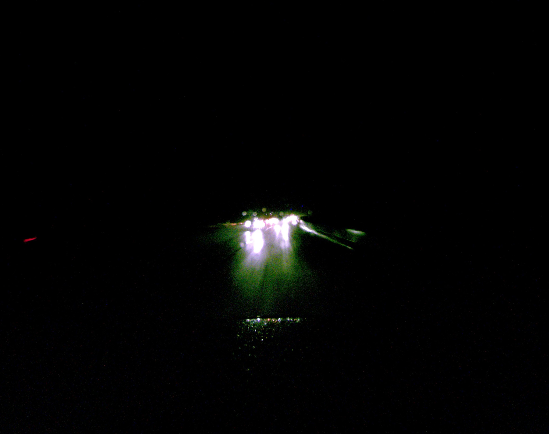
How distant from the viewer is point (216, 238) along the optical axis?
55.3ft

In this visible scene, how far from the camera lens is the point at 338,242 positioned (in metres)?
10.5

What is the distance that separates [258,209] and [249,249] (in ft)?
16.6

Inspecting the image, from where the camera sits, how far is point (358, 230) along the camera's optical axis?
31.2 feet

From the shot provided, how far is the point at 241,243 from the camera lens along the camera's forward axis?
42.2 feet

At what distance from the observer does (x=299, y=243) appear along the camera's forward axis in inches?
453

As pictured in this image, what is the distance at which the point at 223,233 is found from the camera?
73.9ft

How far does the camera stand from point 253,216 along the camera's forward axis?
539cm

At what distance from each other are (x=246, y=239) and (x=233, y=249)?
5.03 meters

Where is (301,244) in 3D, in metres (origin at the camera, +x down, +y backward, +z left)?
(1.47, -11.12, -1.49)

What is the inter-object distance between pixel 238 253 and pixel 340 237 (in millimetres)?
5525

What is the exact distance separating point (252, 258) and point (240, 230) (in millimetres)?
19565

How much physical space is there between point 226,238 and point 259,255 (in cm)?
824

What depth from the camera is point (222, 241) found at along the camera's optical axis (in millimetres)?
14288

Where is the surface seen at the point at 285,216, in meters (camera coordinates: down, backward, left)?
(-0.74, -46.20, -2.39)

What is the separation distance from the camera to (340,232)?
422 inches

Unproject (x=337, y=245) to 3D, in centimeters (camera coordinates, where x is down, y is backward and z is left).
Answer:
(142, -1051, -338)
